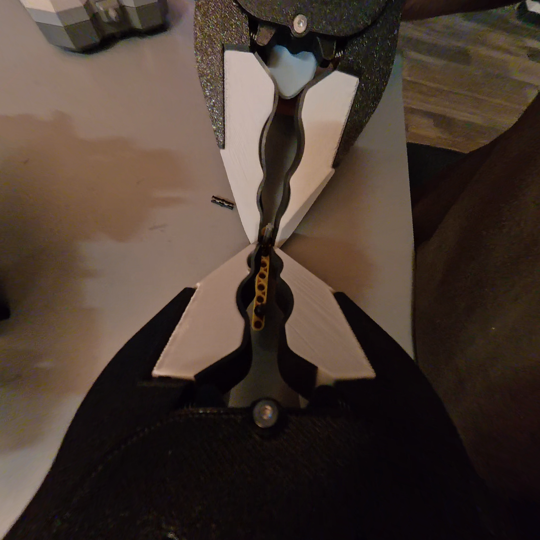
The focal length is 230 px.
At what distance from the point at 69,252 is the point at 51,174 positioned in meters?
0.062

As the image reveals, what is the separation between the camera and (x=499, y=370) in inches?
4.08

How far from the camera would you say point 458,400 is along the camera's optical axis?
4.67 inches

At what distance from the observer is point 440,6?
0.618 ft

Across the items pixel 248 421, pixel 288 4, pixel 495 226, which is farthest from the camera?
pixel 495 226

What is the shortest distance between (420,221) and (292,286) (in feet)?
0.511

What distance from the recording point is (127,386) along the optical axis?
0.200ft

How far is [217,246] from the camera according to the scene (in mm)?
160

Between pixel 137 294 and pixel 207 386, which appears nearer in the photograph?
pixel 207 386

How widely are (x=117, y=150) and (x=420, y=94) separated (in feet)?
6.037

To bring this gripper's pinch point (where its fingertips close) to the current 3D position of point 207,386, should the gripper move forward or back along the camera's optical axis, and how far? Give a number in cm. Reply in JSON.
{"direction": "back", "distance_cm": 9.2}

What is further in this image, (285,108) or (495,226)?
(285,108)

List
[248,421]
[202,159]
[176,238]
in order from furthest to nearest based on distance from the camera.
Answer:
[202,159] > [176,238] > [248,421]

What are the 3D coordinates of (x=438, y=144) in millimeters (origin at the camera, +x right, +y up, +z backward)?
(937, 696, -1259)

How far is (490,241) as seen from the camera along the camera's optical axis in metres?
0.122

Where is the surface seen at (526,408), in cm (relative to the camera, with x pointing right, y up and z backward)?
(10.5, -5.7, -9.3)

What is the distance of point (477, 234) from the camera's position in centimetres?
13.1

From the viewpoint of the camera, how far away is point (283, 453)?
0.150 ft

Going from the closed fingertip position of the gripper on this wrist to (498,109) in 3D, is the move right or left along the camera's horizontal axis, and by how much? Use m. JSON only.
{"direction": "right", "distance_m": 1.429}

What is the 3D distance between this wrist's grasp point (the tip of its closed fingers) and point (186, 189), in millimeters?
79

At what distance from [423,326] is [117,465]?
170 mm

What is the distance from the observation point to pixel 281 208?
14.1 centimetres

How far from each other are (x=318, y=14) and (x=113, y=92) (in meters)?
0.175

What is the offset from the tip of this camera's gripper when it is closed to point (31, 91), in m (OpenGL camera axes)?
(-0.182, 0.121, -0.020)

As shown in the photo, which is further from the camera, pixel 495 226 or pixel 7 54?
pixel 7 54

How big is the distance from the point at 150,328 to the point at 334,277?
0.126 m

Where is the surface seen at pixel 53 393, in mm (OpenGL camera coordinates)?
(-117, -67, -123)
